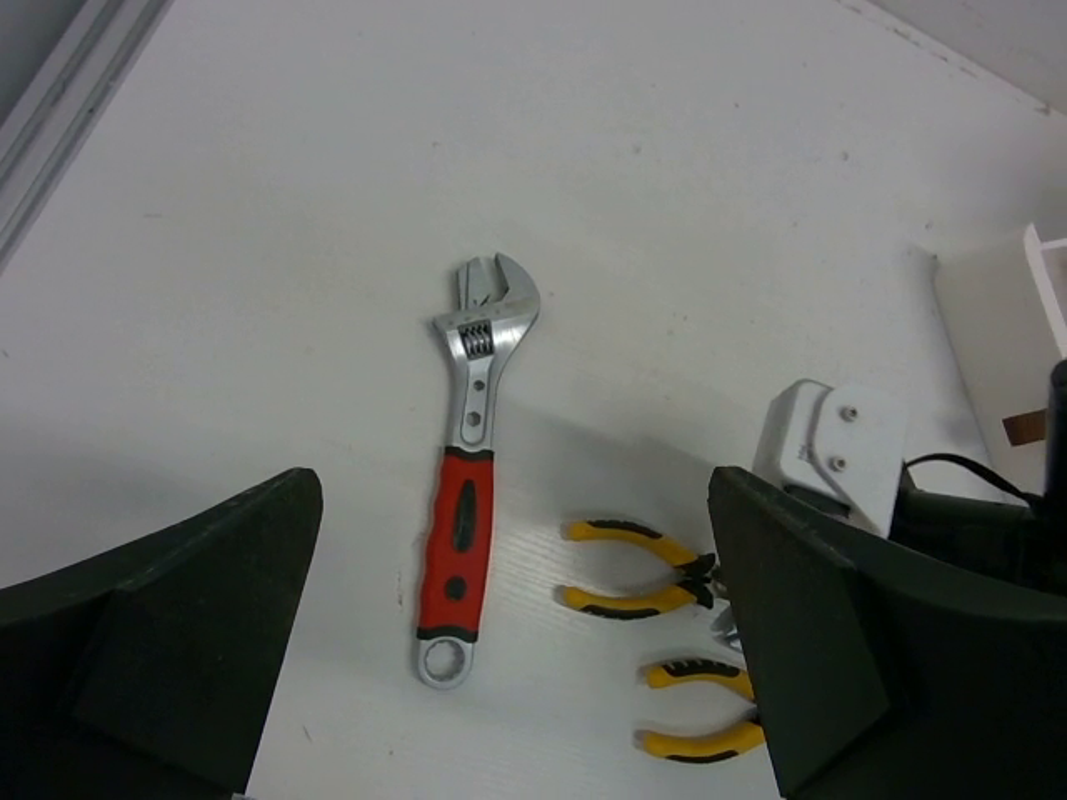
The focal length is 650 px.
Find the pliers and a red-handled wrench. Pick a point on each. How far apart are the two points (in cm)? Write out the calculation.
Pliers: pixel (694, 567), depth ≈ 39.8 cm
Red-handled wrench: pixel (494, 317), depth ≈ 39.2 cm
Gap across the image ≈ 19.5 cm
Depth gap = 39.8 - 39.2 = 0.6 cm
Distance = √(gap across the image² + depth gap²) = √(19.5² + 0.6²) = 19.5 cm
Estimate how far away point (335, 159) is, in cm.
40.3
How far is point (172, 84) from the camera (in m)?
0.387
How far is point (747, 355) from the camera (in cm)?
45.1
